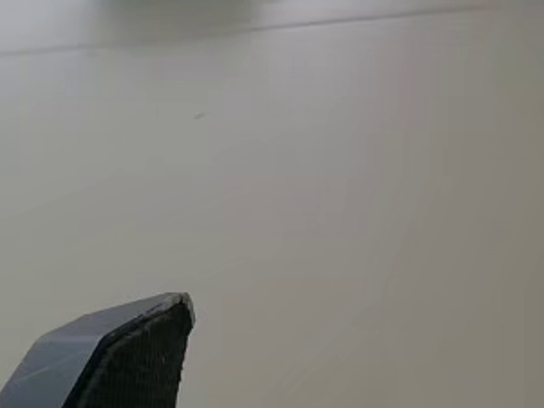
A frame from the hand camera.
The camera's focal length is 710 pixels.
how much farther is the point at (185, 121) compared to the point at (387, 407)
0.12 metres more distance.
